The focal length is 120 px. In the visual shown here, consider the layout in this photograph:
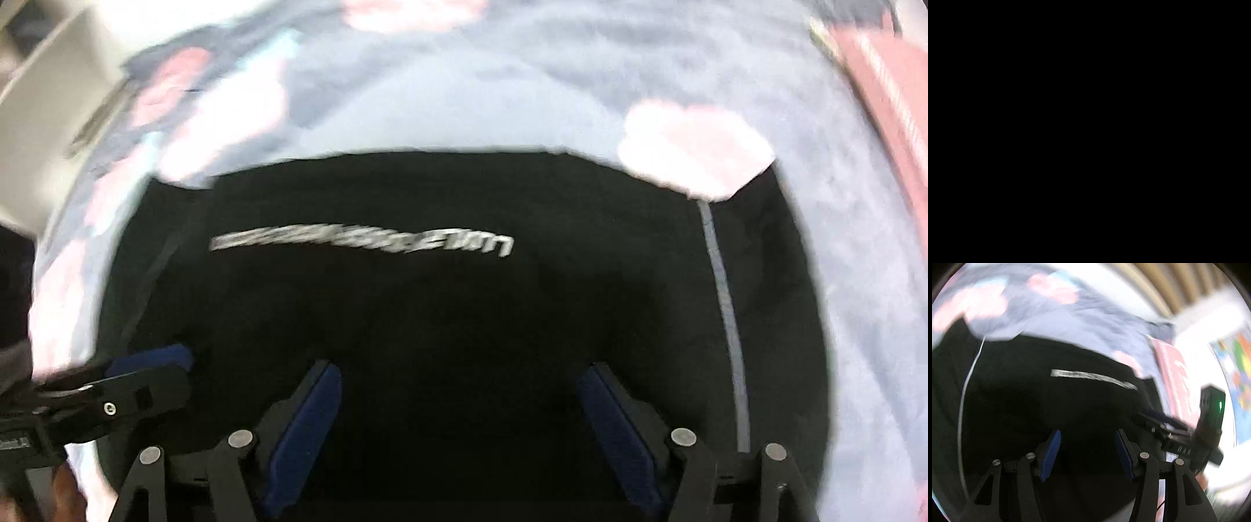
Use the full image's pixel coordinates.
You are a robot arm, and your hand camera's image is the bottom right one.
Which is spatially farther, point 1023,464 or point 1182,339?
point 1182,339

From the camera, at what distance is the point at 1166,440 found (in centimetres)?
13.0

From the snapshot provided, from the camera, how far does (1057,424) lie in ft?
0.417

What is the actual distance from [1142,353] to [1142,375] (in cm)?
15.9

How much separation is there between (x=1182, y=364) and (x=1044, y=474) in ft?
2.834

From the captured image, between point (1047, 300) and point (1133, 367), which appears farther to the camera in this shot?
point (1133, 367)

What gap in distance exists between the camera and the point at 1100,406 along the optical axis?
160 mm

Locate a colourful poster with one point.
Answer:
(1239,362)

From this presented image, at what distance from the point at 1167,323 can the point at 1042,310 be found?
2.793ft

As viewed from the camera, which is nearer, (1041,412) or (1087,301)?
(1041,412)

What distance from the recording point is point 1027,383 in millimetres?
123

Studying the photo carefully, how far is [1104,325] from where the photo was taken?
0.418 m

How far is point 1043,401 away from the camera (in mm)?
127

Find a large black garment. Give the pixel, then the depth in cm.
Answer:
[1043,402], 12.7 cm

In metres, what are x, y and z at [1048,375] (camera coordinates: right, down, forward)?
(-0.047, -0.027, 0.137)

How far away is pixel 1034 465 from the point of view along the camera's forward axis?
0.217 feet

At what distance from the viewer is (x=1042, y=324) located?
24.2cm

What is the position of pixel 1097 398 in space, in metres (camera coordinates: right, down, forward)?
(0.012, 0.000, 0.162)

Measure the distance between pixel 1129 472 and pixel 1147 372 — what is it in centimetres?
53.0
